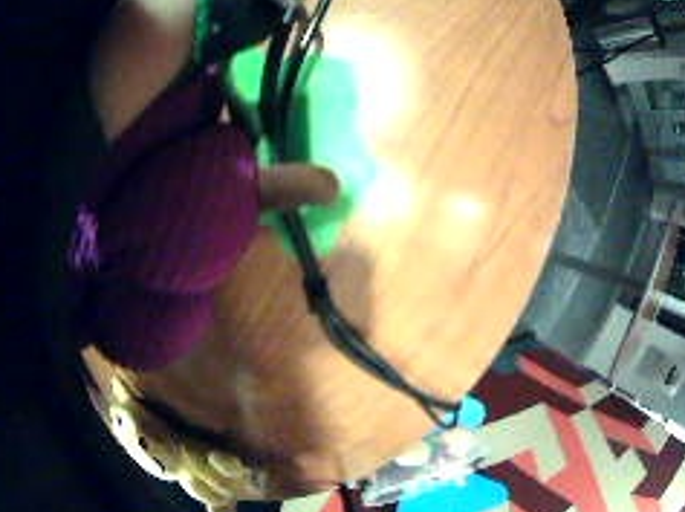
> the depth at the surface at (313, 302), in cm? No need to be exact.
Approximately 8cm
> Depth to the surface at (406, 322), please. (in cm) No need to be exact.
Approximately 10cm
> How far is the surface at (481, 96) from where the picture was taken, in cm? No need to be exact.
Approximately 7cm
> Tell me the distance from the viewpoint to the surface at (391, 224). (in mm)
Approximately 83mm
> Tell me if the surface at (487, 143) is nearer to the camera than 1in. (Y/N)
N
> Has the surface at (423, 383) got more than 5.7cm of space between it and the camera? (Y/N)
Y
